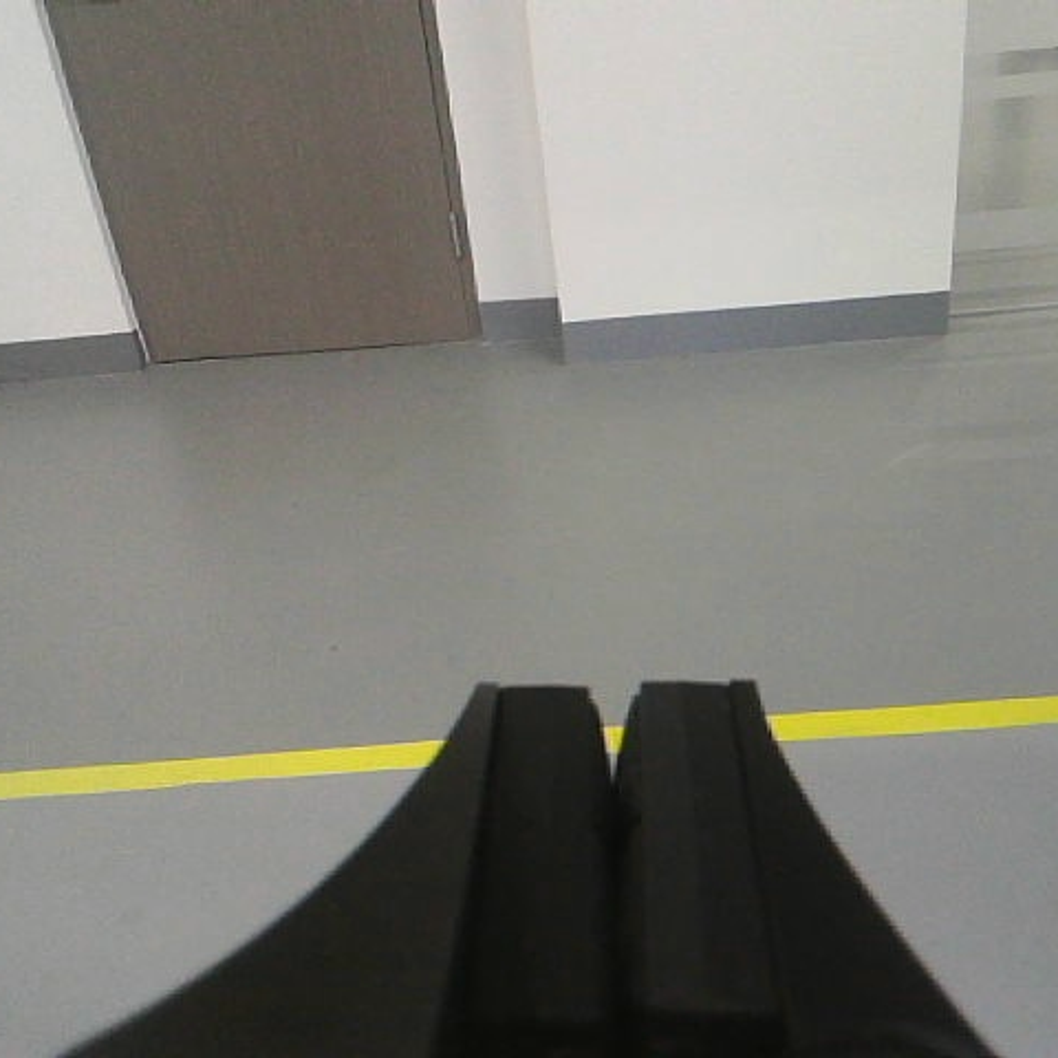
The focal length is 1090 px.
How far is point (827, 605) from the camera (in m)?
1.65
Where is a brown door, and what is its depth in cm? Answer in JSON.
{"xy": [270, 177], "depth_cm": 269.9}
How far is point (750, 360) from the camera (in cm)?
258.3
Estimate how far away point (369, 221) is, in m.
2.75
